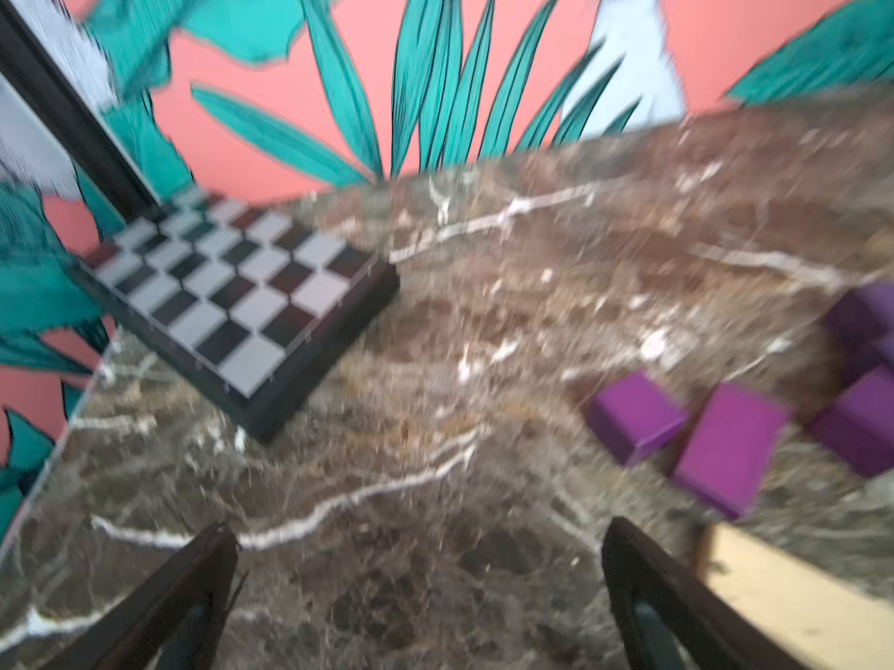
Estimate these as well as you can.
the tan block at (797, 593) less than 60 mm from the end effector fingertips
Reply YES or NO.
NO
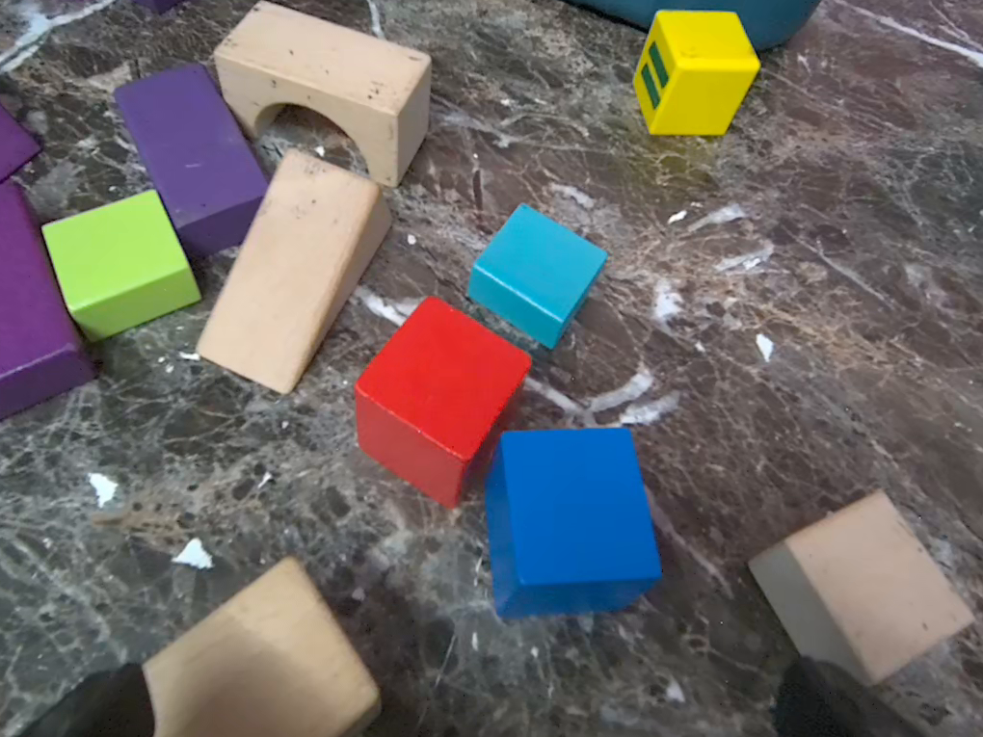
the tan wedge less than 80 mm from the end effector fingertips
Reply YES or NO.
YES
